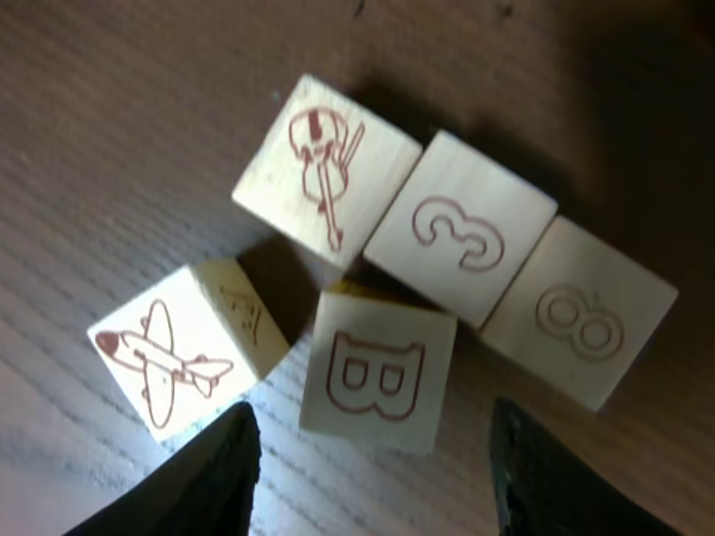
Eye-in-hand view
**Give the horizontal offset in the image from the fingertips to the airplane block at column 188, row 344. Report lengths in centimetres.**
left by 3.8

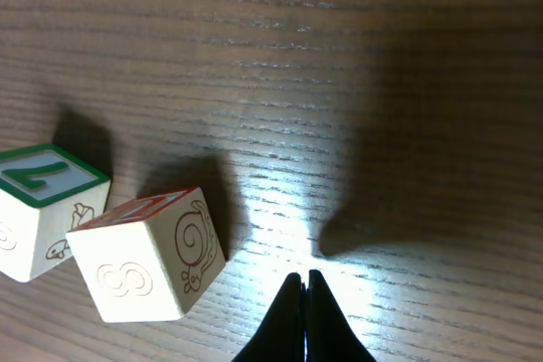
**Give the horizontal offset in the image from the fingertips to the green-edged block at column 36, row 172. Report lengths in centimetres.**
left by 8.6

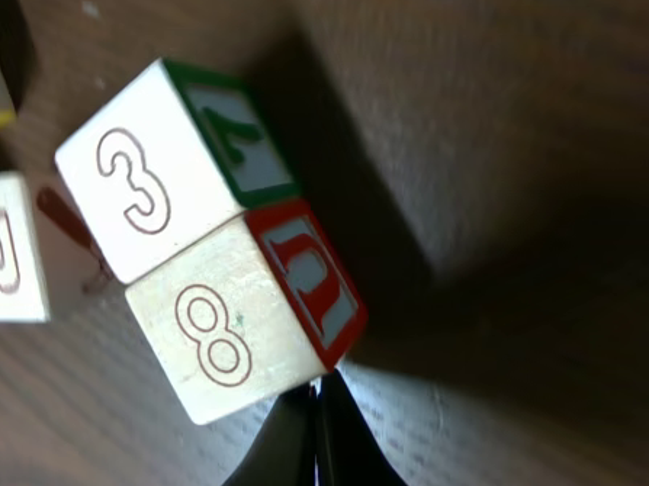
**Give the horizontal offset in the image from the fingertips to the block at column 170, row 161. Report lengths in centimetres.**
left by 2.2

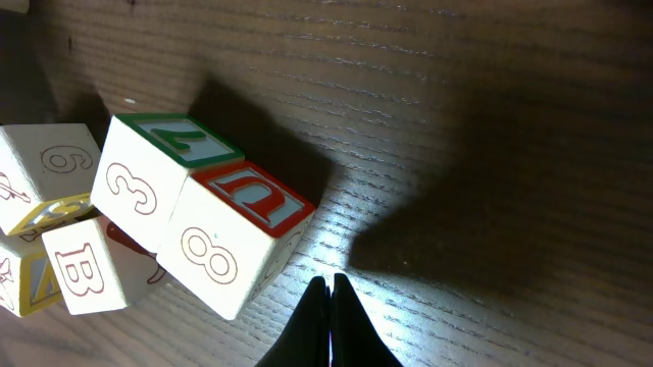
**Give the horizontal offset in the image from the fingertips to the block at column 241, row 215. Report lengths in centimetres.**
left by 2.0

